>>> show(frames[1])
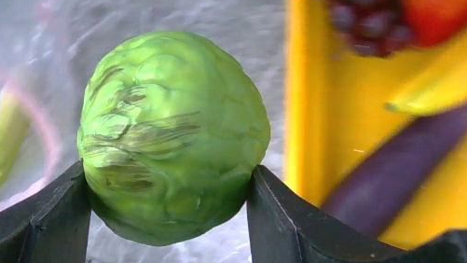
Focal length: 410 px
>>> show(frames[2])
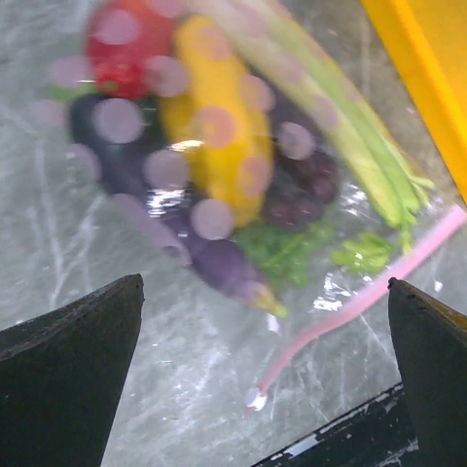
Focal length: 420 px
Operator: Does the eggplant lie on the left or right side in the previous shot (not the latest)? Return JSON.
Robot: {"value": "right"}
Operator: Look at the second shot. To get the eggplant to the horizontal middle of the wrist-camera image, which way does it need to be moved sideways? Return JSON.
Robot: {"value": "right"}
